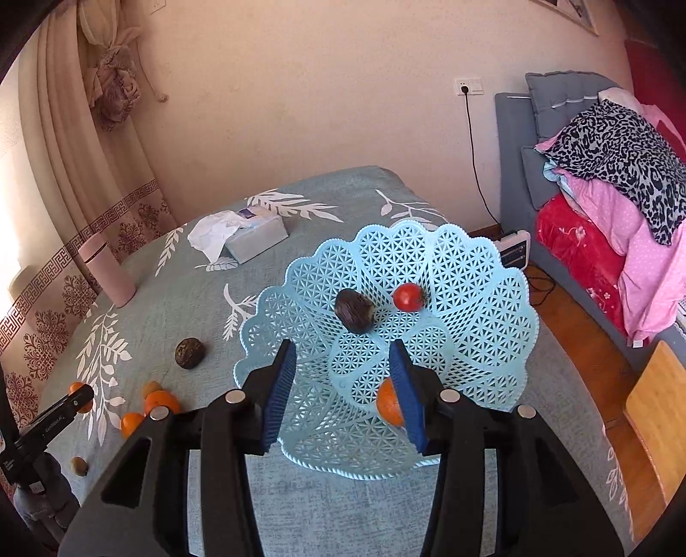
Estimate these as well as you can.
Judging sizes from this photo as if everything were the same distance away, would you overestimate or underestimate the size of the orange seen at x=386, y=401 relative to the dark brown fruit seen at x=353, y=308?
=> Overestimate
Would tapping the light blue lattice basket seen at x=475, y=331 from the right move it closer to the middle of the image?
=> Yes
